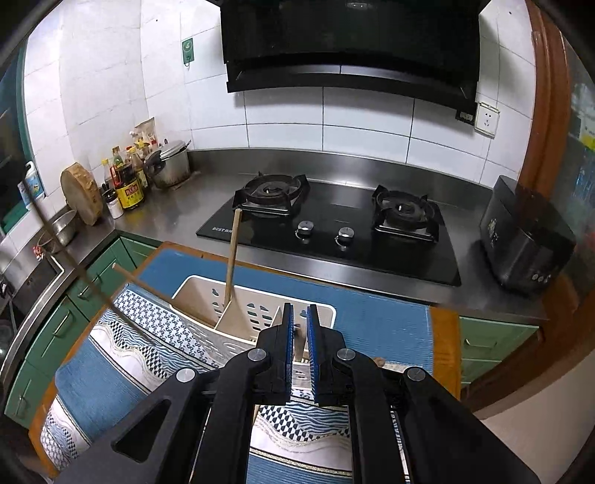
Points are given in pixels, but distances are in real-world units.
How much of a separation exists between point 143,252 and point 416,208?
97.6 centimetres

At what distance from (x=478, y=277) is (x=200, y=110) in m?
1.247

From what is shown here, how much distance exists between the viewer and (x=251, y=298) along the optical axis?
276mm

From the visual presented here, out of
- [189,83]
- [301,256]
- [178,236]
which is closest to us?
[301,256]

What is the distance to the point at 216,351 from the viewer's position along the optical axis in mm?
284

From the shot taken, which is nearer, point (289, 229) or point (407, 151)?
point (289, 229)

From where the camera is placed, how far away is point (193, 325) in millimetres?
247

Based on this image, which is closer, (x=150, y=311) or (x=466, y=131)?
(x=150, y=311)

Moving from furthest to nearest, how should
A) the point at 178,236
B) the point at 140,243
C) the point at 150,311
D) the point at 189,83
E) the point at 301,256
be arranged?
the point at 189,83 > the point at 140,243 > the point at 178,236 > the point at 301,256 > the point at 150,311

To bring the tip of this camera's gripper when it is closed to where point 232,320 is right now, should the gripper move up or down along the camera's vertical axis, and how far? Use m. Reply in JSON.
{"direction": "down", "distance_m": 0.053}

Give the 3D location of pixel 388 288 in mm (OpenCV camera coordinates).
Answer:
(203, 77, 472)

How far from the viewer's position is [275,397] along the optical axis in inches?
2.57

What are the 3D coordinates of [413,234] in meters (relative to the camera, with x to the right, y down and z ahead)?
(0.330, -0.054, 0.589)

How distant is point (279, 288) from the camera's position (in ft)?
1.520

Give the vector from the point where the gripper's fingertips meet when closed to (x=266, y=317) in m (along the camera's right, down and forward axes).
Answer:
(-0.041, 0.048, 0.164)

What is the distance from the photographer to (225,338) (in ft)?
0.745

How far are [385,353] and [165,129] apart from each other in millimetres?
1350

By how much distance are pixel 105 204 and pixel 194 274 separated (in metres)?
0.724

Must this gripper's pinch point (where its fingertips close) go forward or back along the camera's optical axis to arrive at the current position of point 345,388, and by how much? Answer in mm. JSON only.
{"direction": "back", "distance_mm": 62}

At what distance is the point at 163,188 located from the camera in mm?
934

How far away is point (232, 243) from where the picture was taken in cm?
23.9

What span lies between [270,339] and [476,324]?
23.40 inches

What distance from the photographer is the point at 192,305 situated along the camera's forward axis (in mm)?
291

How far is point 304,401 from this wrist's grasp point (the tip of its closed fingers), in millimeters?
234

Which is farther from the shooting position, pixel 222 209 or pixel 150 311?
pixel 222 209

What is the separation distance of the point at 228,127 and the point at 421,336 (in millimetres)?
1028

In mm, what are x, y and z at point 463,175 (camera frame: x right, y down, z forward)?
(647, -301, 680)
